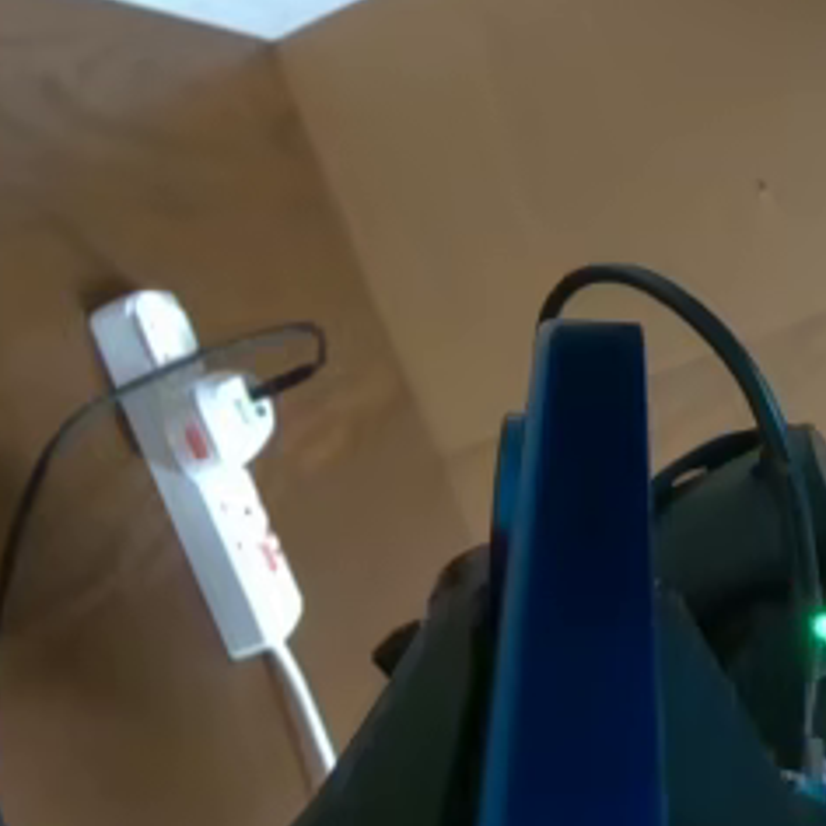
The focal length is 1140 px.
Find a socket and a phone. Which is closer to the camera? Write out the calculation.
Socket: pixel (232, 509), depth ~ 62.9 cm
Phone: pixel (582, 565), depth ~ 7.9 cm
Comparison: 7.9 < 62.9
Closer: phone
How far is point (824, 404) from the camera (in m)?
0.955
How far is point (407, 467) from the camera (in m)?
0.963
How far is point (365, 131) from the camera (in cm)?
101.6
